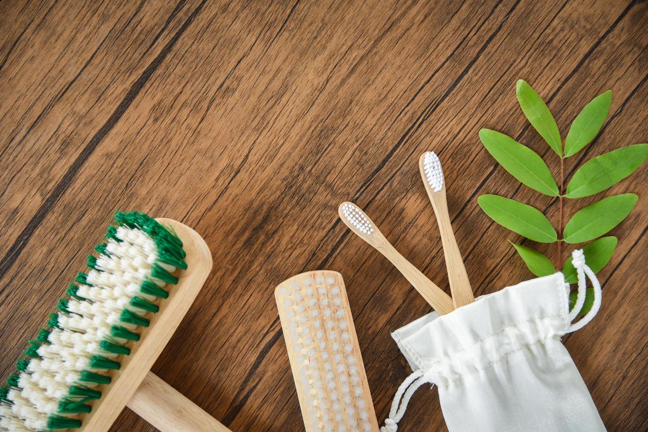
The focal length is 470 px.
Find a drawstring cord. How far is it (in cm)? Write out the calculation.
Pixel: (582, 290)
Edges: (581, 328), (582, 250)
Span in the image = √((582 − 581)² + (328 − 250)²) = 78 px
Real span ≈ 5.1 cm
Depth = focal length × real span / span in the image = 470 × 5.1 / 78 = 30.7 cm
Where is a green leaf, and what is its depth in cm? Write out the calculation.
Pixel: (518, 218)
Edges: (478, 198), (557, 237)
Span in the image = √((557 − 478)² + (237 − 198)²) = 88 px
Real span ≈ 5.9 cm
Depth = focal length × real span / span in the image = 470 × 5.9 / 88 = 31.5 cm
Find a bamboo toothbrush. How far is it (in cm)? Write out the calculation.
Pixel: (446, 229)
Edges: (426, 152), (464, 304)
Span in the image = √((464 − 426)² + (304 − 152)²) = 157 px
Real span ≈ 10.4 cm
Depth = focal length × real span / span in the image = 470 × 10.4 / 157 = 31.1 cm
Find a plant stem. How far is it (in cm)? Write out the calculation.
Pixel: (561, 213)
Edges: (559, 266), (561, 155)
Span in the image = √((561 − 559)² + (266 − 155)²) = 111 px
Real span ≈ 7.8 cm
Depth = focal length × real span / span in the image = 470 × 7.8 / 111 = 33.0 cm
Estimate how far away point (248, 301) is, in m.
0.32
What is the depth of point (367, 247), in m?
0.32
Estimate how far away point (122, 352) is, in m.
0.27
